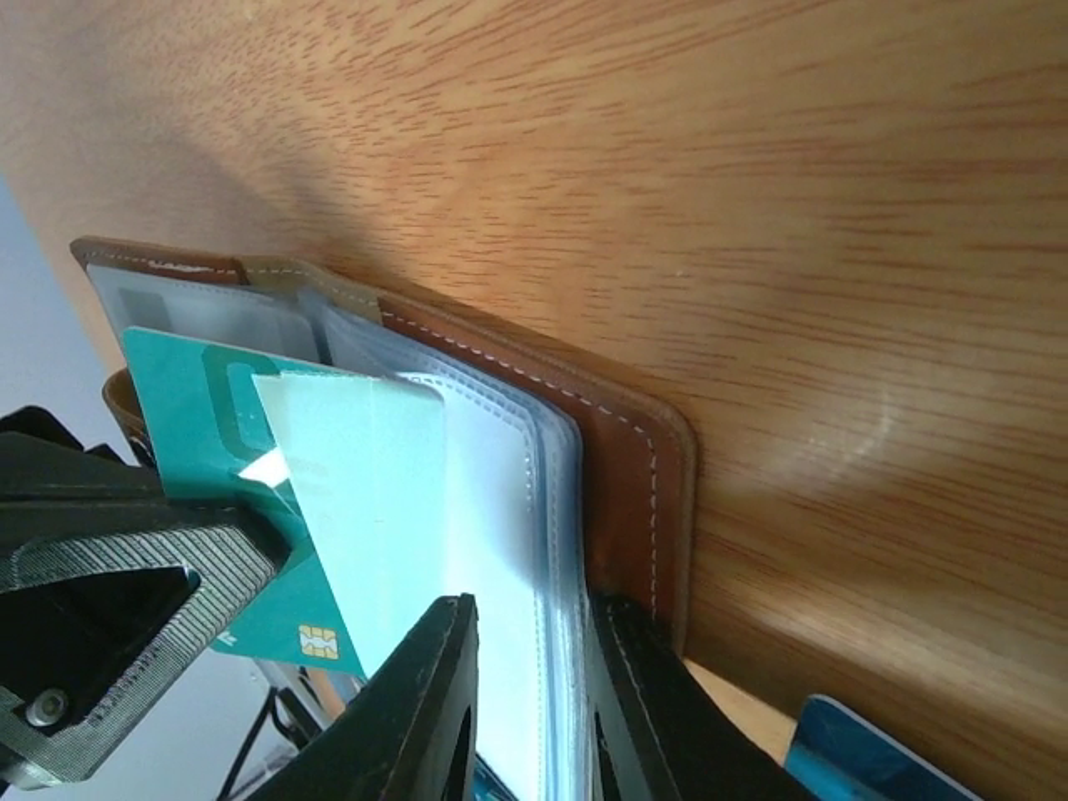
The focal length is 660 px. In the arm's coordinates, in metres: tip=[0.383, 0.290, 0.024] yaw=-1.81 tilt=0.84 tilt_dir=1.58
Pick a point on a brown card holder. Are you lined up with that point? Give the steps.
Brown card holder: pixel (639, 449)
Where the gripper would land if lowered vertically: (548, 616)
Error right in the image ≈ 0.008 m
Error up in the image ≈ 0.035 m
Image right, in the arm's axes = (cos(yaw), sin(yaw)) = (cos(-1.81), sin(-1.81)) = (-0.237, -0.972)
Image up, in the arm's axes = (-sin(yaw), cos(yaw)) = (0.972, -0.237)
Move = error right * image right + error up * image up = 0.008 * (-0.237, -0.972) + 0.035 * (0.972, -0.237) = (0.032, -0.016) m
Target = tip + move = (0.383, 0.290) + (0.032, -0.016) = (0.415, 0.274) m
Length of the move = sqrt(0.032^2 + (-0.016)^2) = 0.036 m
Lined up (within 0.02 m)? 0.036 >= 0.02, so no
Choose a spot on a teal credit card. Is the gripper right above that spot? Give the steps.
Teal credit card: pixel (209, 433)
Where the gripper would land if lowered vertically: (548, 616)
Error right in the image ≈ -0.062 m
Error up in the image ≈ 0.012 m
Image right, in the arm's axes = (cos(yaw), sin(yaw)) = (cos(-1.81), sin(-1.81)) = (-0.237, -0.972)
Image up, in the arm's axes = (-sin(yaw), cos(yaw)) = (0.972, -0.237)
Move = error right * image right + error up * image up = -0.062 * (-0.237, -0.972) + 0.012 * (0.972, -0.237) = (0.026, 0.057) m
Target = tip + move = (0.383, 0.290) + (0.026, 0.057) = (0.409, 0.347) m
Length of the move = sqrt(0.026^2 + 0.057^2) = 0.063 m
Lined up (within 0.02 m)? 0.063 >= 0.02, so no
